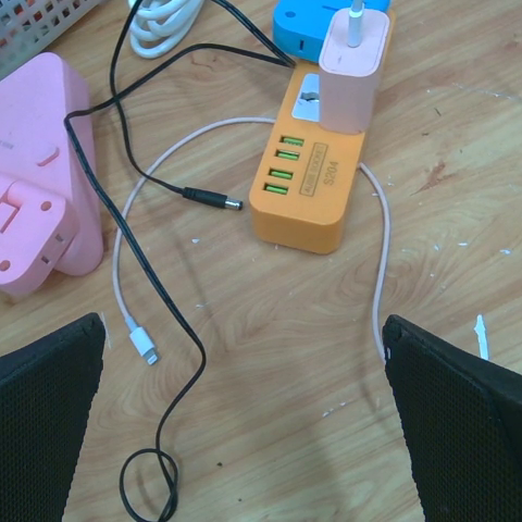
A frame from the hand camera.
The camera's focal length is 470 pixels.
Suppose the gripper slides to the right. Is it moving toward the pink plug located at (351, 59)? yep
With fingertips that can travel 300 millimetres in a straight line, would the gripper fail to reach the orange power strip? nope
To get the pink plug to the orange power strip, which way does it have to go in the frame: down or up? down
